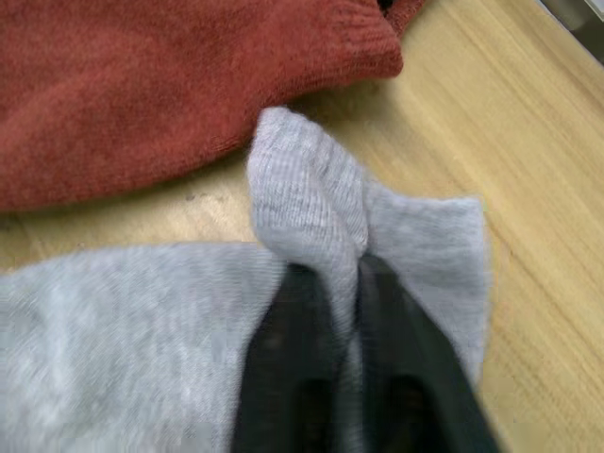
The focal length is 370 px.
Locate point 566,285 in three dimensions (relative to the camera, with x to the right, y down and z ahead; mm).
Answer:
(91, 20, 125)

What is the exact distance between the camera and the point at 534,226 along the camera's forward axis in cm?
13.3

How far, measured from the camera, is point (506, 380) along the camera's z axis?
4.34 inches

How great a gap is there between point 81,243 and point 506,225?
0.138 metres

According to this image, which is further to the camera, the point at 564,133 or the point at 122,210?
the point at 564,133

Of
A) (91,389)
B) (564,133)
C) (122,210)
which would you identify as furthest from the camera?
(564,133)

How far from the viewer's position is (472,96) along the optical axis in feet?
0.484

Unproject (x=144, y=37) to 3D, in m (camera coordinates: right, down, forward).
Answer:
(-0.047, -0.056, 0.108)

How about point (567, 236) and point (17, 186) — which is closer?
point (17, 186)

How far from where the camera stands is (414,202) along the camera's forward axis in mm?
108

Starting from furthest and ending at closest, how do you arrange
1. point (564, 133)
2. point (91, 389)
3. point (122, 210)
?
point (564, 133) > point (122, 210) > point (91, 389)

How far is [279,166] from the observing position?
8.5 cm

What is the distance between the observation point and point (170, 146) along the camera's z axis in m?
0.102

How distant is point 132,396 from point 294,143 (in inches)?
2.65

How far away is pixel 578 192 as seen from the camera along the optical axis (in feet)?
0.462

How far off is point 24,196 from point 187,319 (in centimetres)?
5.0

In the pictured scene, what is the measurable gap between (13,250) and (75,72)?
5.2cm

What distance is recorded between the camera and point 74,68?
0.101 metres

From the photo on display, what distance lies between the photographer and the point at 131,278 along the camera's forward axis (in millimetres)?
86

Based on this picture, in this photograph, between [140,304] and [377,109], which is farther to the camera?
[377,109]

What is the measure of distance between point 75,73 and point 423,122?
0.376 ft

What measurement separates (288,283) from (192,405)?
0.111 ft

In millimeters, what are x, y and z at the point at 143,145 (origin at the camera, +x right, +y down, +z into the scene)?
(-43, -22, 100)
